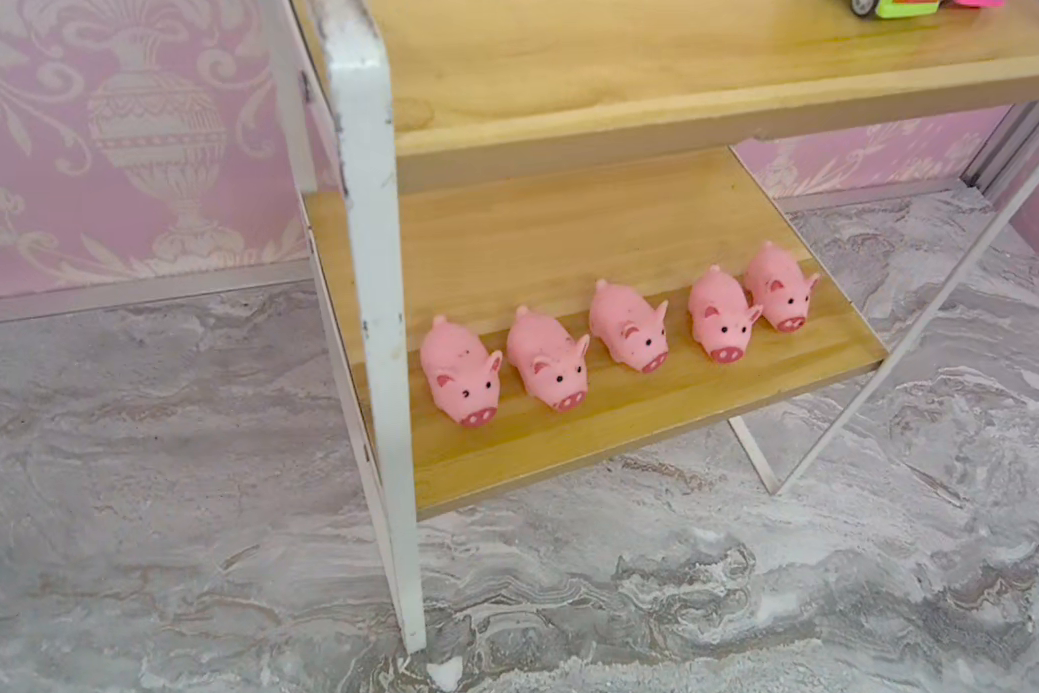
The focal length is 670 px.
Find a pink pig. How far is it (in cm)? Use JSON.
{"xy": [457, 361], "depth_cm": 30.4}
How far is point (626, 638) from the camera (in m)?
0.436
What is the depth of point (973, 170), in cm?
84.4
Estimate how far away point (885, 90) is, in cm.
21.1
